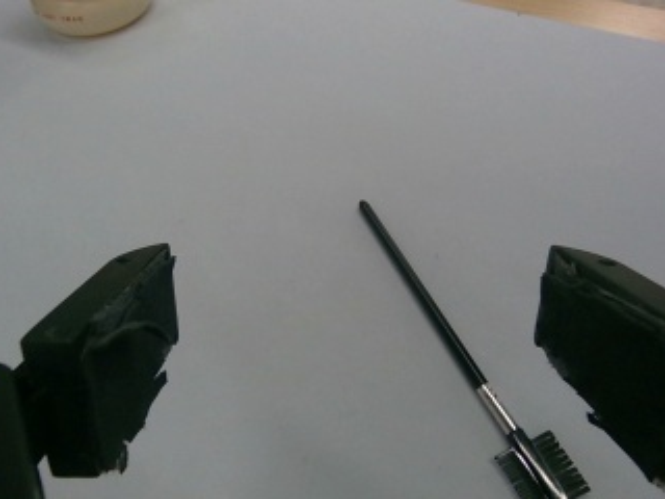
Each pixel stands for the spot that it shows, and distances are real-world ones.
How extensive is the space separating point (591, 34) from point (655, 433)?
37.4cm

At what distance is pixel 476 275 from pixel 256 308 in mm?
111

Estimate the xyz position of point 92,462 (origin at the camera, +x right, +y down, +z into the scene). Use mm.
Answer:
(-38, 34, 69)

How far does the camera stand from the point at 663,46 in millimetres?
340

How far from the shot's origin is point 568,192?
0.853ft

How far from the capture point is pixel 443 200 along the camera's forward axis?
259 mm

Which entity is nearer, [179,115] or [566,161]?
[566,161]

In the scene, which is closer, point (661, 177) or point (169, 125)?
point (661, 177)

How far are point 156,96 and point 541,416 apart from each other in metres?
0.31

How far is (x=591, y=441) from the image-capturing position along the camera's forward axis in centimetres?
18.1

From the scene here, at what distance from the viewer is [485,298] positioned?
221 mm

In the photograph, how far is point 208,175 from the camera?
27.7cm

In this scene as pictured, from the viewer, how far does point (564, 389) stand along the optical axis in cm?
19.4

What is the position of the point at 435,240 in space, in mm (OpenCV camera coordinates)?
(54, -5, 242)

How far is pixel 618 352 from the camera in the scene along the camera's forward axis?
0.08 meters

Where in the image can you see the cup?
(90, 11)

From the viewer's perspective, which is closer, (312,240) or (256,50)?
(312,240)

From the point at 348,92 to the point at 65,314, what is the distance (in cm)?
28.4
